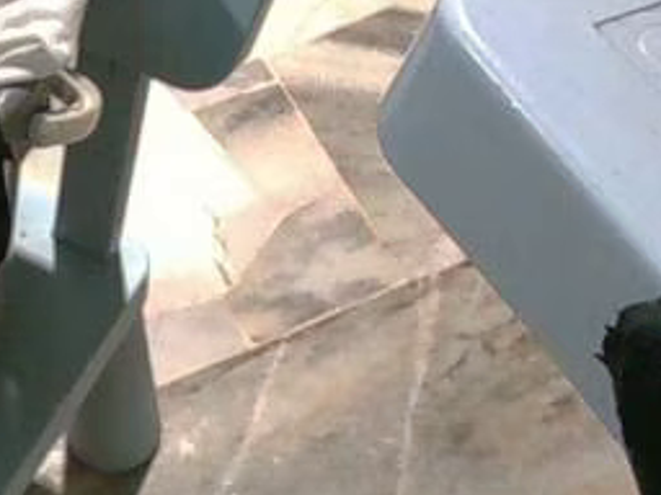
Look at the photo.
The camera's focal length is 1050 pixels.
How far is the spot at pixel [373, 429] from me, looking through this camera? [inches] 40.9
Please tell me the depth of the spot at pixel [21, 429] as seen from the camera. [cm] 64.2
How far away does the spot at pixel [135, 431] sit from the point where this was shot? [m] 0.920
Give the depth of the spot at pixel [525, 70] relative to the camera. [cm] 23.2
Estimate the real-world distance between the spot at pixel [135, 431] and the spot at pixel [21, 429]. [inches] 11.1
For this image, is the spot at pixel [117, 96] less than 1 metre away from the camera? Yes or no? yes
